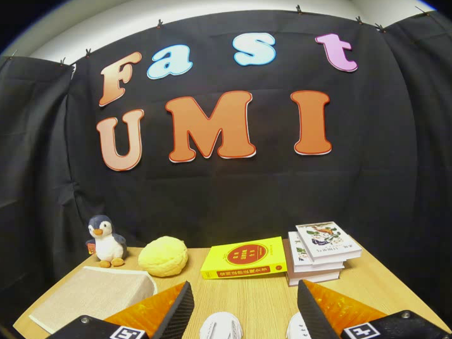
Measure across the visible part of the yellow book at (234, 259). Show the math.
Real span ≈ 26.0 cm
Opposite edges: (202, 264), (285, 253)
Span in the image = √((285 − 202)² + (264 − 253)²) = 84 px
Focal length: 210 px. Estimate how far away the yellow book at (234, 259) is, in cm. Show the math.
Depth = focal length × real span / span in the image = 210 × 26.0 / 84 = 65.0 cm
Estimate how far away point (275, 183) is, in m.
0.825
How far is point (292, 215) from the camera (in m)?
0.852
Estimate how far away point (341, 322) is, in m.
0.080
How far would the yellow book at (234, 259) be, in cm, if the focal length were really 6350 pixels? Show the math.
Depth = focal length × real span / span in the image = 6350 × 26.0 / 84 = 1965.5 cm
